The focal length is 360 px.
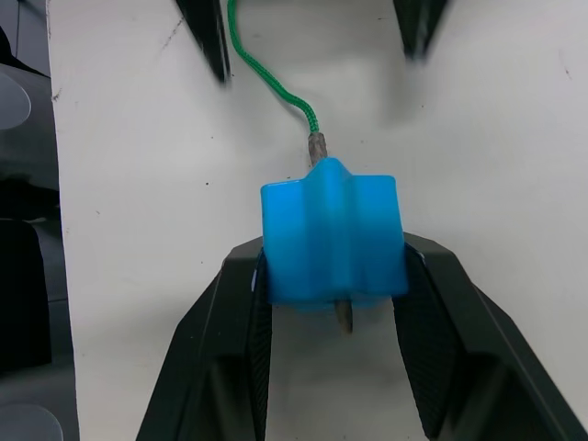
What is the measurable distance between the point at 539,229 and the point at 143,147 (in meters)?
0.119

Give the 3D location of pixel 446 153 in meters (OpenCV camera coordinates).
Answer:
(0.045, -0.019, 0.107)

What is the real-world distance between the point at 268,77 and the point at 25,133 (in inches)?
9.21

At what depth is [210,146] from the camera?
0.110 meters

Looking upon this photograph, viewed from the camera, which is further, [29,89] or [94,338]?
[29,89]

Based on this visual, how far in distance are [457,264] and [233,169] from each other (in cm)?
6.7

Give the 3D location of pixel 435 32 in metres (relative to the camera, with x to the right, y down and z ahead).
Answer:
(0.039, -0.052, 0.099)

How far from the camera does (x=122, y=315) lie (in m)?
0.097

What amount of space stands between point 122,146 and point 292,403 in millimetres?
89

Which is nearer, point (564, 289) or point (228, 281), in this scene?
point (228, 281)

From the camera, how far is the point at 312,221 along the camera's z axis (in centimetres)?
7.8

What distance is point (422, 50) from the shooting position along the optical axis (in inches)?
4.09

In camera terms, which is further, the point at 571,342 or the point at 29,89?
the point at 29,89

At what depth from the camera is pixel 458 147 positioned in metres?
0.108

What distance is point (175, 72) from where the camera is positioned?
118 millimetres

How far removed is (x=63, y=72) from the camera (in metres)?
0.120

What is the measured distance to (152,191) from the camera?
10.7cm
